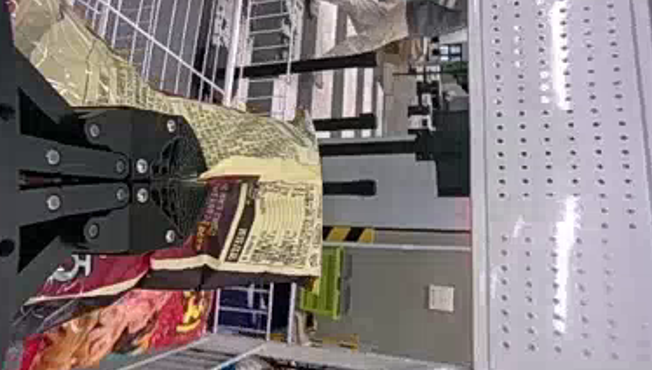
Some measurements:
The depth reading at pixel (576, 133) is 419 mm.
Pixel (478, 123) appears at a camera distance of 455 mm.
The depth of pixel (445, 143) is 1348 mm.
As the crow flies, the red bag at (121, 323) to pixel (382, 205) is 1944 mm.
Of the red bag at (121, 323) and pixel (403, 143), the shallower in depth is the red bag at (121, 323).
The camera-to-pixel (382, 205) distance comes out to 2206 mm.
